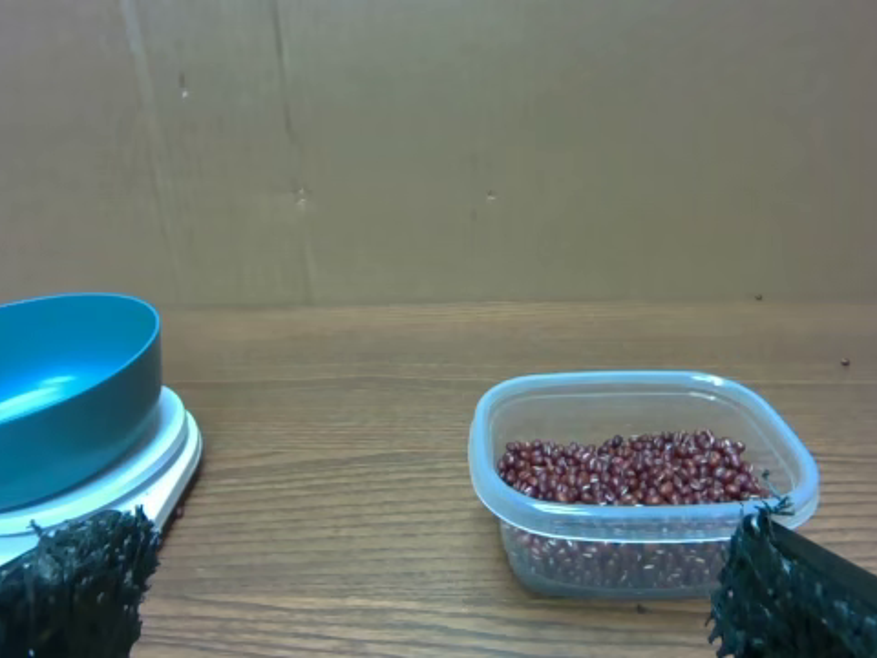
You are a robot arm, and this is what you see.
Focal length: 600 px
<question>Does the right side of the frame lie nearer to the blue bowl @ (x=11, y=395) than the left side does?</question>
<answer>no</answer>
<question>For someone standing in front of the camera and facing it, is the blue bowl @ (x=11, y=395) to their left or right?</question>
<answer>right</answer>
